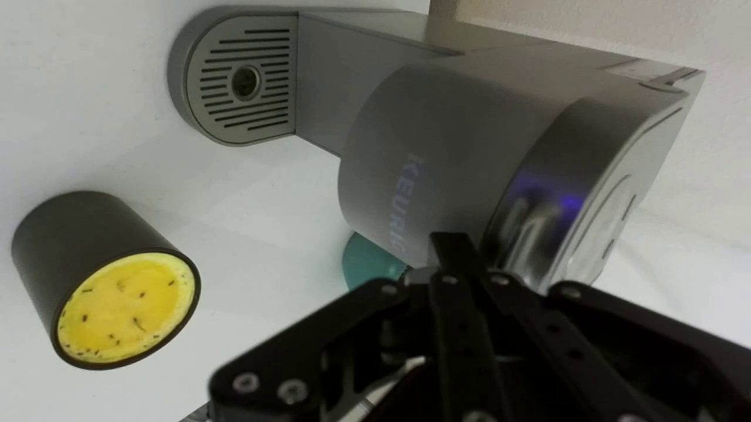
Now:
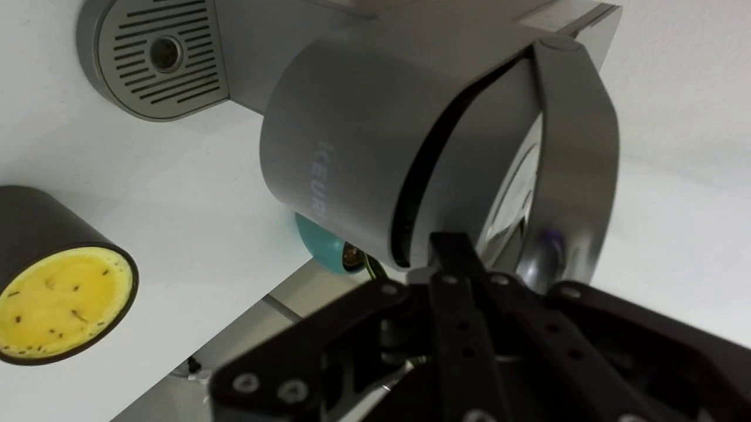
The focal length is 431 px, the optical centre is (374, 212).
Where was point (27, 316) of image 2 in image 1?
[93, 316]
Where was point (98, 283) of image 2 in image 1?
[162, 293]
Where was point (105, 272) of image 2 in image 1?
[171, 282]
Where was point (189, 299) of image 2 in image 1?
[231, 331]
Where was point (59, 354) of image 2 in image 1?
[112, 362]
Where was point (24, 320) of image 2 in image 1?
[90, 320]
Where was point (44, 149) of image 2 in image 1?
[127, 162]
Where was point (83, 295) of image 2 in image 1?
[146, 303]
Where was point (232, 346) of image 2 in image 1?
hidden
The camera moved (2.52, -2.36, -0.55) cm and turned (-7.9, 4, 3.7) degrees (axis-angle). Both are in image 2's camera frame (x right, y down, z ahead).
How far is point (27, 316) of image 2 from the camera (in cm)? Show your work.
Match in image 1: (93, 316)
Lens distortion: small
Without the rotation = (93, 316) rotated by (7.9, -4, -3.7) degrees = (62, 277)
Shift in y = 277 - 316 = -39 px
Pixels from centre = 277 - 212 = 65 px
Depth = (focal length × move down - pixels from centre × move ahead) / shift = (431 × (-2.36) - 65 × (-0.55)) / (-39) = (-1017.16 - (-35.75)) / (-39) = -981.41 / (-39) = 25.2 cm
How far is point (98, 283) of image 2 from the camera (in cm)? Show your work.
Match in image 1: (162, 293)
Lens distortion: small
Without the rotation = (162, 293) rotated by (7.9, -4, -3.7) degrees = (132, 249)
Shift in x = 132 - 98 = 34 px
Pixels from centre = 132 - 374 = -242 px
Depth = (focal length × move right - pixels from centre × move ahead) / shift = (431 × 2.52 - (-242) × (-0.55)) / 34 = (1086.12 - 133.1) / 34 = 953.02 / 34 = 28.0 cm
